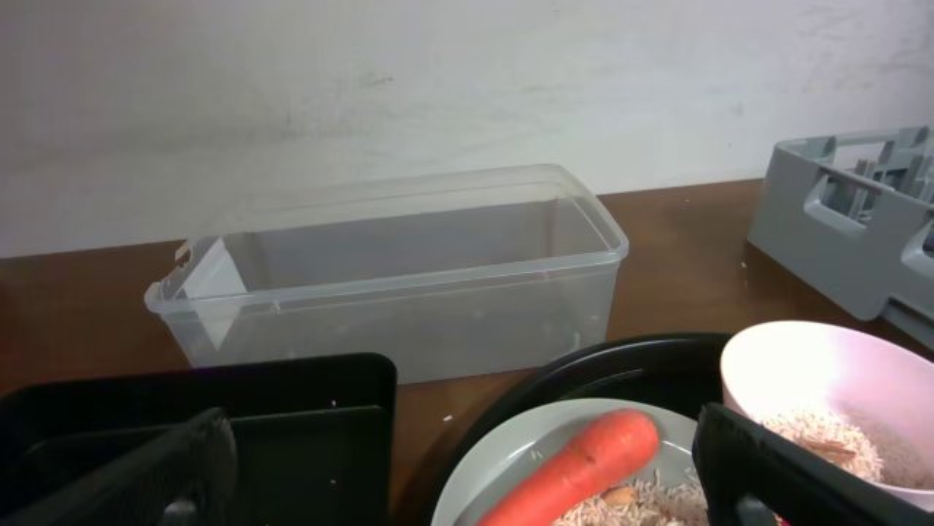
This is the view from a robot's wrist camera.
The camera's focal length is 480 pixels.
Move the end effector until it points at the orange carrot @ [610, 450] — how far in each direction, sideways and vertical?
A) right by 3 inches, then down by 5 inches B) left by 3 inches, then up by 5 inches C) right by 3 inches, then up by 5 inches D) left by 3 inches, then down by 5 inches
A

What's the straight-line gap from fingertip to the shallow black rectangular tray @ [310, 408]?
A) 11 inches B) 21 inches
A

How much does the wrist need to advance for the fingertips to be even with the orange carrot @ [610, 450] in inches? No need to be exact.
4 inches

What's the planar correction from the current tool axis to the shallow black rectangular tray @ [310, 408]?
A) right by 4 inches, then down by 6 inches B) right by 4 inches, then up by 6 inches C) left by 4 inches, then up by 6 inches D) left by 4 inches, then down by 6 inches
D

